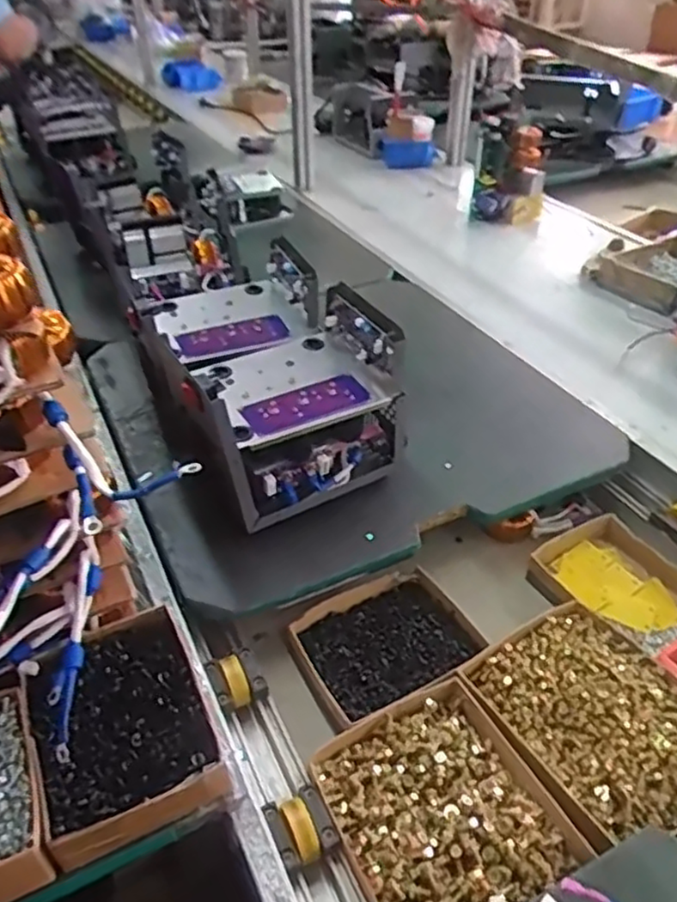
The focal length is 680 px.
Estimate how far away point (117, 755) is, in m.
0.537
